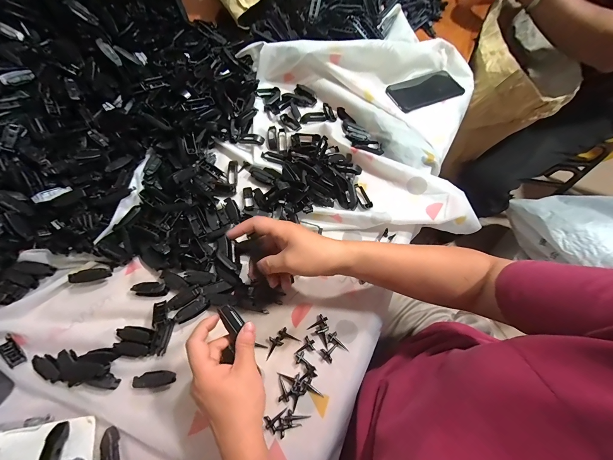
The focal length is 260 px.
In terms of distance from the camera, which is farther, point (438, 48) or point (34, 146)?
point (438, 48)

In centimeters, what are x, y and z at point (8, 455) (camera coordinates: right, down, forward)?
(-35.2, 26.7, 30.6)

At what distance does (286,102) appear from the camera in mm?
530

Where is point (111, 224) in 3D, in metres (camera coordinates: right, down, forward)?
(-0.299, -0.009, 0.397)

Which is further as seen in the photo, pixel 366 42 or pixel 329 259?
pixel 366 42

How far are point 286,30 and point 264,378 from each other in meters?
0.654

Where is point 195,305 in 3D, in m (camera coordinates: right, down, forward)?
(-0.160, 0.109, 0.372)

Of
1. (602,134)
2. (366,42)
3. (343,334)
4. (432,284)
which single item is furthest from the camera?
(602,134)

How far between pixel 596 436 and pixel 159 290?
45.7 cm

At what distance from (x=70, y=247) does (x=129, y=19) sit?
44.7 cm

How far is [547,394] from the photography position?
0.188 metres

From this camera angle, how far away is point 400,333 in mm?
468

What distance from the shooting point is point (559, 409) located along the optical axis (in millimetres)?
179

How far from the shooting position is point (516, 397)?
0.659 ft

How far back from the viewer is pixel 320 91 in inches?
21.02

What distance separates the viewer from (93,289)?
1.288 ft

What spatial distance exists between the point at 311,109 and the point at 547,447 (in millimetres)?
562

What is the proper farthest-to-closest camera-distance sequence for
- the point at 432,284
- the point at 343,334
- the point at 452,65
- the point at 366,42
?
the point at 452,65 → the point at 366,42 → the point at 343,334 → the point at 432,284

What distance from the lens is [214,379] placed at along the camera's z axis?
253 mm

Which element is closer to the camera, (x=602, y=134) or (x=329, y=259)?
(x=329, y=259)

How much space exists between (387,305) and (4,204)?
63.0cm

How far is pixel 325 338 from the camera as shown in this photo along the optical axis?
0.368 meters

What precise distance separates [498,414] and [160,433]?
36.7 cm
